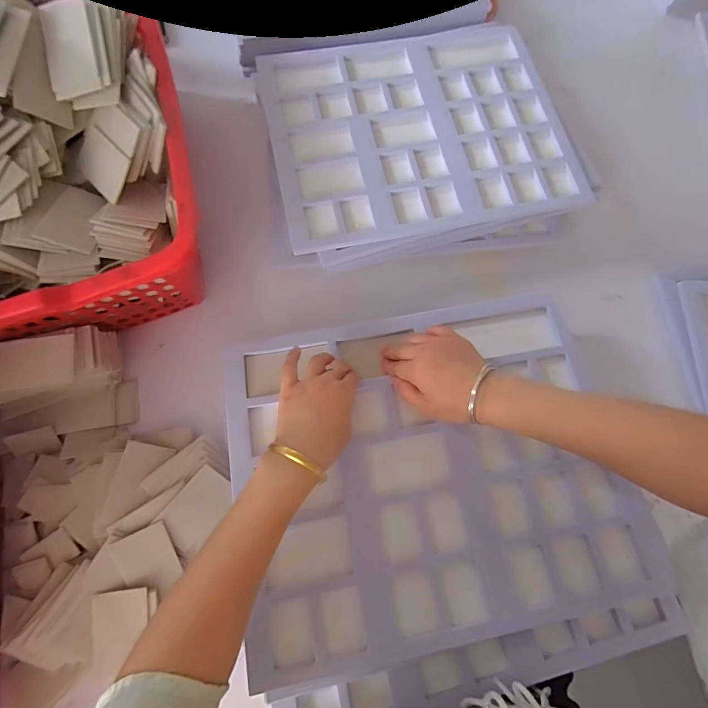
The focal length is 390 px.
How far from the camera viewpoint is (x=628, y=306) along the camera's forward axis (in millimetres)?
581

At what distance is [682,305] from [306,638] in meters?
0.64

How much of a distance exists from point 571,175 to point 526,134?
0.294 ft

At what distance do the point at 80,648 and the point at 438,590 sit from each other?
0.38 m

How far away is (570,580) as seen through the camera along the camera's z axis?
0.40 metres

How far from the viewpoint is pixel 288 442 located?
35.5cm

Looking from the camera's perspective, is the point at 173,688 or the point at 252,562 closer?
the point at 173,688

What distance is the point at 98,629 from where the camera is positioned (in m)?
0.41

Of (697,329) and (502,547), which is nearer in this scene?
(502,547)

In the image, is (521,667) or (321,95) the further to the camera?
(321,95)

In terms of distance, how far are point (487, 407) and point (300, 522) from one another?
0.22 meters

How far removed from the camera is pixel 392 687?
38.0 cm

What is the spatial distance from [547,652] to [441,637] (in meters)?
0.12

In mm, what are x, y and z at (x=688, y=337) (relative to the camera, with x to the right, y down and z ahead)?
(458, -23, 530)

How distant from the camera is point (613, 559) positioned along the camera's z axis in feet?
1.32

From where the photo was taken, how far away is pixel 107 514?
42.3 centimetres

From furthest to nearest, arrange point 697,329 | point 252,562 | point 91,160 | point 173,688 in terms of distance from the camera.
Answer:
point 697,329, point 91,160, point 252,562, point 173,688

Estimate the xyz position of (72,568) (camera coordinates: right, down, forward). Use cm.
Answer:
(-30.8, 23.5, 42.4)

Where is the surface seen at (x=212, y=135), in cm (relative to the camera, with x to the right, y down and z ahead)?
(-22.1, -34.0, 60.3)

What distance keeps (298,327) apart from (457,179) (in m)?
0.31

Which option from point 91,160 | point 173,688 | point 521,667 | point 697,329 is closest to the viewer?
point 173,688

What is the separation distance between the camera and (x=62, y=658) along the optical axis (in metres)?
0.40

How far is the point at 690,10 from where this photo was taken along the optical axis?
28.77 inches
